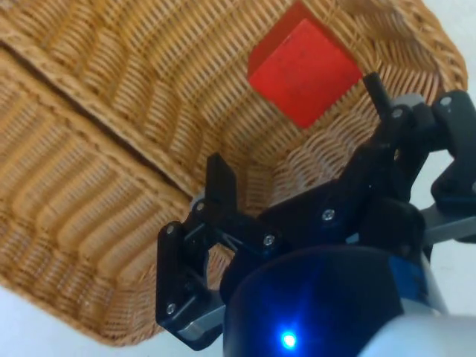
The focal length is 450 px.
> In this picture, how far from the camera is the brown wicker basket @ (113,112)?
0.291 meters.
